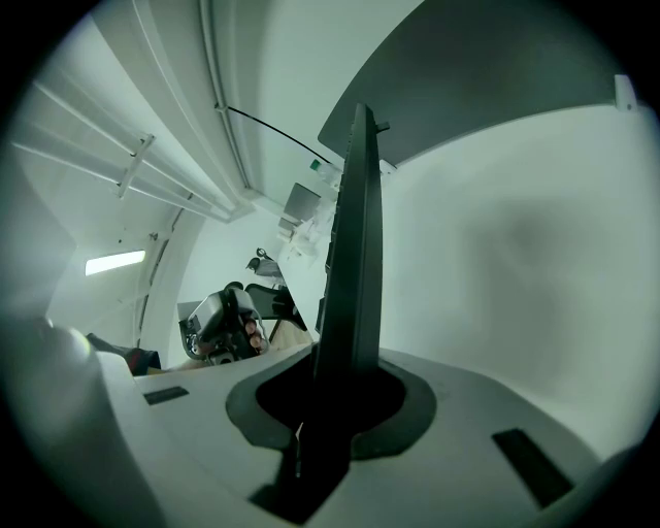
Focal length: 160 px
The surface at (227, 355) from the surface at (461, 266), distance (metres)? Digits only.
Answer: 0.34
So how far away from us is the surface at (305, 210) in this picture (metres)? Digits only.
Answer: 1.26
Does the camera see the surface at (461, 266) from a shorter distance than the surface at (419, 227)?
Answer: Yes.
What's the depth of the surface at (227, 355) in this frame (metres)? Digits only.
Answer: 0.17
